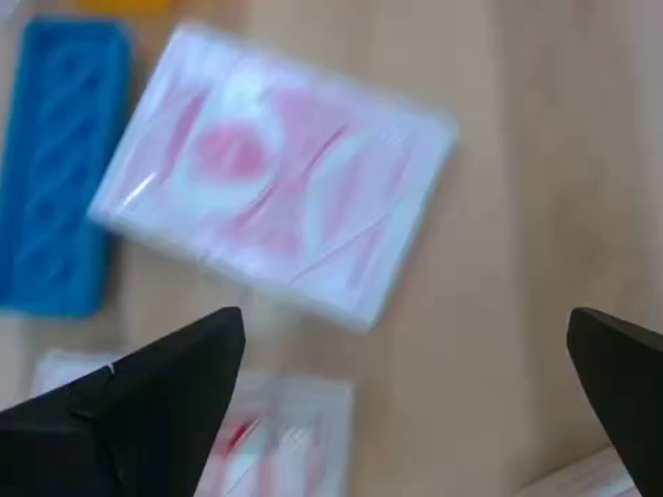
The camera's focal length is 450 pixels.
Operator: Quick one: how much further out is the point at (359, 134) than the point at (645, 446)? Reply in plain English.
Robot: The point at (359, 134) is farther from the camera than the point at (645, 446) by 0.059 metres.
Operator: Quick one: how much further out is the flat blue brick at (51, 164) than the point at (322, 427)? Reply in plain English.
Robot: The flat blue brick at (51, 164) is farther from the camera than the point at (322, 427) by 0.022 metres.
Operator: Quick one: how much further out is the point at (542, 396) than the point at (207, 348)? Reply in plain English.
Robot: The point at (542, 396) is farther from the camera than the point at (207, 348) by 0.049 metres.
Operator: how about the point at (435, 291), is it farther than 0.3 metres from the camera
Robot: no
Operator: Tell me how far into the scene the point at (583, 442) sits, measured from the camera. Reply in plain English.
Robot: The depth of the point at (583, 442) is 0.135 metres.
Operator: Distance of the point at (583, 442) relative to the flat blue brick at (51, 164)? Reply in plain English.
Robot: Straight-line distance, the flat blue brick at (51, 164) to the point at (583, 442): 0.192 metres.
